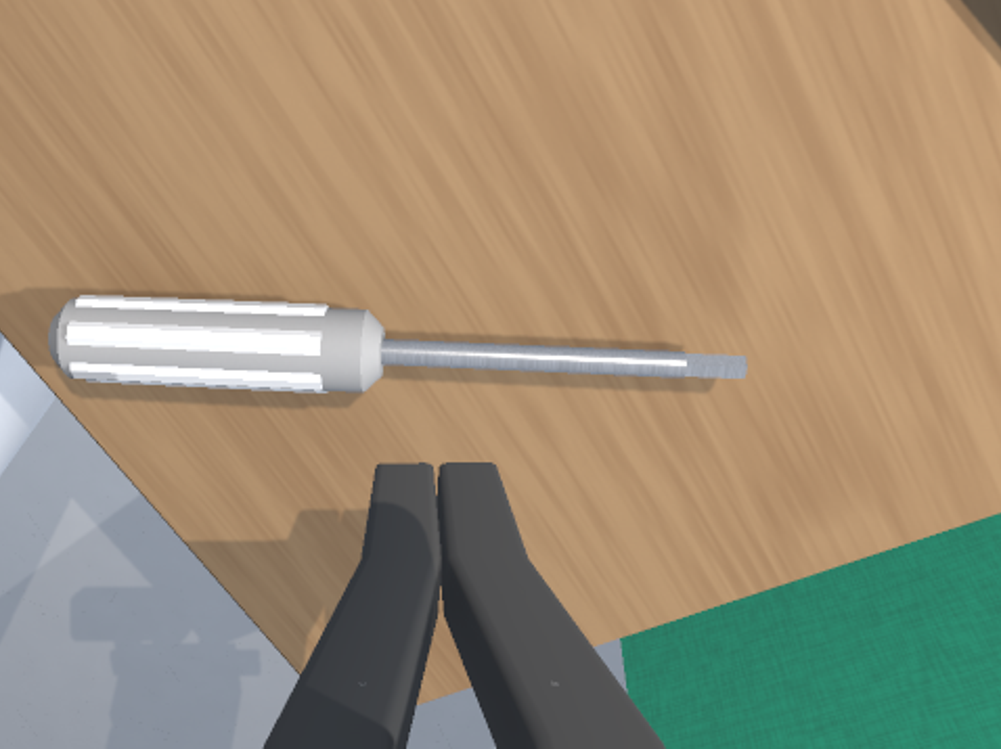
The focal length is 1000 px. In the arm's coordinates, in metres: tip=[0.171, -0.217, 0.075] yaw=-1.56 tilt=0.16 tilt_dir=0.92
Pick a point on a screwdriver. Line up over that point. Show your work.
Screwdriver: pixel (304, 348)
Going straight down, the gripper lands at: (452, 309)
Offset right in the picture ~ -0.024 m
Offset up in the picture ~ -0.002 m
Picture right, in the arm's axes = (cos(yaw), sin(yaw)) = (cos(-1.56), sin(-1.56)) = (0.011, -1.000)
Picture up, in the arm's axes = (-sin(yaw), cos(yaw)) = (1.000, 0.011)
Move = offset right * picture right + offset up * picture up = -0.024 * (0.011, -1.000) + (-0.002) * (1.000, 0.011) = (-0.002, 0.024) m
Goal = tip + move = (0.171, -0.217) + (-0.002, 0.024) = (0.169, -0.193) m
Length of the move = sqrt((-0.002)**2 + 0.024**2) = 0.024 m
Already lined up (within 0.02 m)? 0.024 >= 0.02, so no
